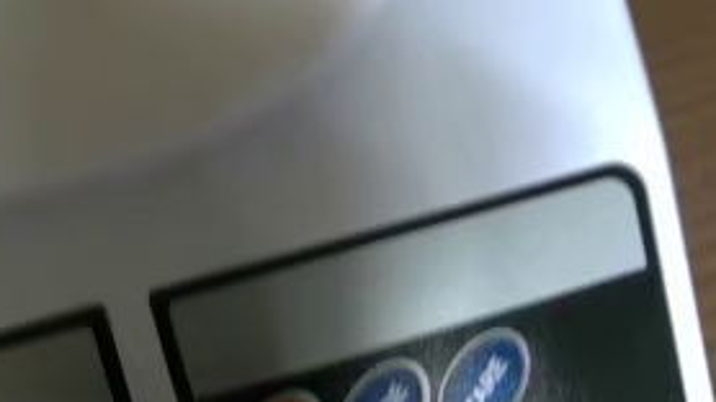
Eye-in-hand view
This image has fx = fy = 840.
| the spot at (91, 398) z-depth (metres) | 0.100 |
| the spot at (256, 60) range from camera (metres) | 0.102 |
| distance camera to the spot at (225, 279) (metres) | 0.104 |
